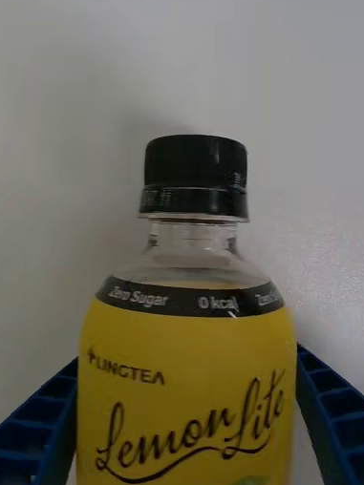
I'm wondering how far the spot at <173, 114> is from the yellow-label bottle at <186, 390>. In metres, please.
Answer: 0.102
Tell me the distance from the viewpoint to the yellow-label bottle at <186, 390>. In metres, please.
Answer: 0.092
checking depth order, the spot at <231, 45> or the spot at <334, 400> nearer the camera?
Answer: spot at <334, 400>
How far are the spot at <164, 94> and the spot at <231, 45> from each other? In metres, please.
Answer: 0.032
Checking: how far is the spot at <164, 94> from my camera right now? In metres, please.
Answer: 0.146
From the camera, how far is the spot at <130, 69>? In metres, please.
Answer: 0.146
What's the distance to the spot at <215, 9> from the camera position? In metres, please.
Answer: 0.143
